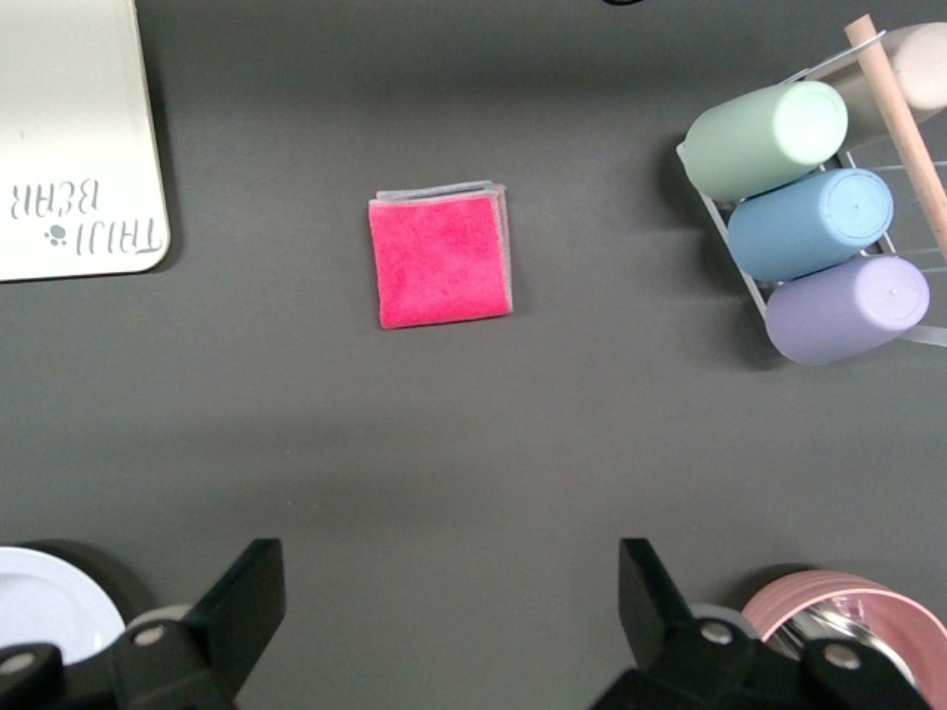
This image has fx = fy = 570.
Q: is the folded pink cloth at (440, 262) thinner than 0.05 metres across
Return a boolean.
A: false
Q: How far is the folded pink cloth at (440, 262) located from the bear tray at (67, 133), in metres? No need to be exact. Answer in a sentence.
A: A string stretched from the folded pink cloth at (440, 262) to the bear tray at (67, 133) would measure 0.35 metres.
